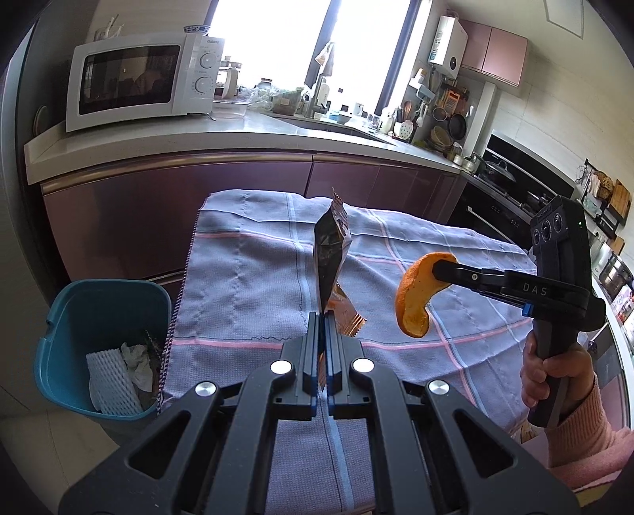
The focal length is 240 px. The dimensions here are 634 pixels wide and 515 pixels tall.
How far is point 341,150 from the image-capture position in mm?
710

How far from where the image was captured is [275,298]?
0.242 meters

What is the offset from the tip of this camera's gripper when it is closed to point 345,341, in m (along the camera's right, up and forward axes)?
(0.011, -0.001, -0.034)

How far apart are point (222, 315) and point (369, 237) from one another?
0.888 feet

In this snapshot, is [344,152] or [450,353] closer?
[450,353]

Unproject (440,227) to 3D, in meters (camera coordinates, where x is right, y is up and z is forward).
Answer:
(0.286, 0.068, 0.527)

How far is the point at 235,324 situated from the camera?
20.4 centimetres

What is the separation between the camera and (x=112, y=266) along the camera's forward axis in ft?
1.440

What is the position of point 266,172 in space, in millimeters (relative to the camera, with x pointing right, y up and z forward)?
(-137, 218, 594)

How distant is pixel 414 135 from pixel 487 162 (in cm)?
63.4

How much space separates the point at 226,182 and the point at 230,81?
0.507m

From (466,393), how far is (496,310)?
0.215m

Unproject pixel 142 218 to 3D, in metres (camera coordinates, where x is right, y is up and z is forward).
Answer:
(-0.401, 0.086, 0.439)

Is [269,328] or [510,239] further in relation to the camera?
[510,239]

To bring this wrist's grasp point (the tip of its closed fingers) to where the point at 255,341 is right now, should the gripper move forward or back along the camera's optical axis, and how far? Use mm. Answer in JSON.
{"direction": "forward", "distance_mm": 64}

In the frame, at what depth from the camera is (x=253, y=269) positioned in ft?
0.873

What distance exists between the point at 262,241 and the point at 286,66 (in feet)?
4.038

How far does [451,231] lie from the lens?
0.533 m

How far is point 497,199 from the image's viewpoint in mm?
1343

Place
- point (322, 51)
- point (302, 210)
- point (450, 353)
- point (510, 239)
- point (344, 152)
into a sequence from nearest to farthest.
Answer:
point (450, 353)
point (302, 210)
point (344, 152)
point (322, 51)
point (510, 239)

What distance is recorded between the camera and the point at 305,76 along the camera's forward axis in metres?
1.109

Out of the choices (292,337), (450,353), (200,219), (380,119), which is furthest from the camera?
(380,119)

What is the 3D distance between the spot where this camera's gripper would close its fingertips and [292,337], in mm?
88

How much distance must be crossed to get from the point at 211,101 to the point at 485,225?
176.2 cm

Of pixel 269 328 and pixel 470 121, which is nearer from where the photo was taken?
pixel 269 328

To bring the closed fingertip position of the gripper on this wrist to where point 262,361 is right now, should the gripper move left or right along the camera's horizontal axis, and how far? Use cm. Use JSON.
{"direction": "left", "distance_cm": 4.7}

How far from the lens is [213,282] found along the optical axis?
0.236 meters
